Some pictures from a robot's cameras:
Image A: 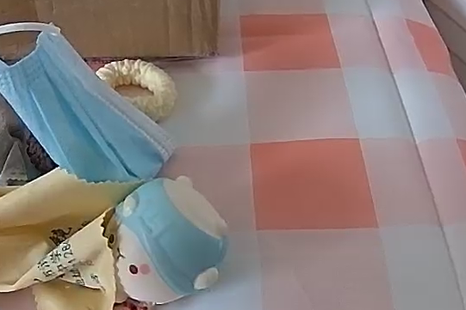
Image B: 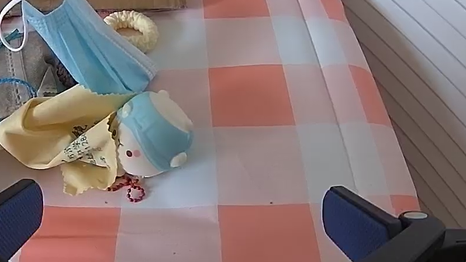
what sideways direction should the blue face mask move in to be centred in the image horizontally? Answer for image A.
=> Right.
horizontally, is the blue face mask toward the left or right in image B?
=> Left.
